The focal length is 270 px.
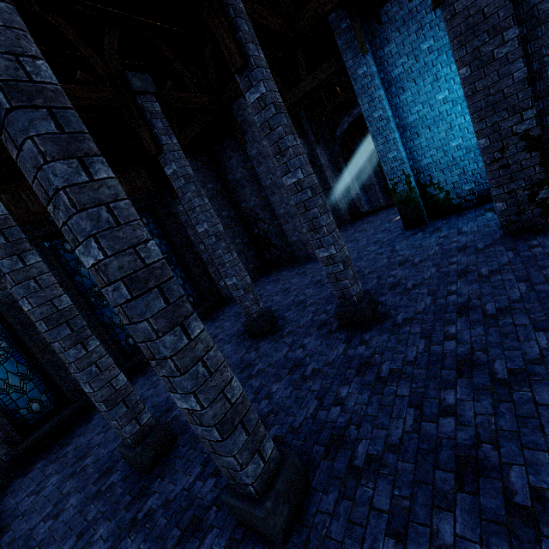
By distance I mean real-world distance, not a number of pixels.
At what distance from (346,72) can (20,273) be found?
13059 mm

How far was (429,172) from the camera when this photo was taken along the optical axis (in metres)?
9.92

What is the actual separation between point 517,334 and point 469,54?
227 inches

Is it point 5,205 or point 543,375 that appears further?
point 5,205

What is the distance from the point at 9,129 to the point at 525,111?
8.38 metres

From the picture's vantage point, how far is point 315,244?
5.78m

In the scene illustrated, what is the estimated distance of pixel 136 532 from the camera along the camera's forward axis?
12.5 feet

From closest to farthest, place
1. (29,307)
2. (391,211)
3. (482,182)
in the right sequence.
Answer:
(29,307)
(482,182)
(391,211)

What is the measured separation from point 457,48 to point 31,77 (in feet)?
24.7

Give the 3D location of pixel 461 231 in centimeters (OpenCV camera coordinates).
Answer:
(575, -133, 842)

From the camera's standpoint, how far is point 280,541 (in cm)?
282

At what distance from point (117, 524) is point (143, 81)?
8.71 meters

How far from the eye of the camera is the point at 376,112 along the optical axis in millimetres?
9695

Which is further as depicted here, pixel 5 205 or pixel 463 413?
pixel 5 205

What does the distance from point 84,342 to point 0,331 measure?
17.6 ft

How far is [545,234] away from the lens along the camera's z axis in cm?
606

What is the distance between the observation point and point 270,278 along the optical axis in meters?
14.0

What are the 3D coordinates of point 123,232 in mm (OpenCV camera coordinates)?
(-1316, -369, 2387)

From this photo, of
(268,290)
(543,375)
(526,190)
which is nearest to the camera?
(543,375)

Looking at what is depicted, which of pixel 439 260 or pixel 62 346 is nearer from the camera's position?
pixel 62 346

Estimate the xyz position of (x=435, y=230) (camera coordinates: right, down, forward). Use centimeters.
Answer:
(560, -154, 956)

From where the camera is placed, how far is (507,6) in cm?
521

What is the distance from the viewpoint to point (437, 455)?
2.99 m
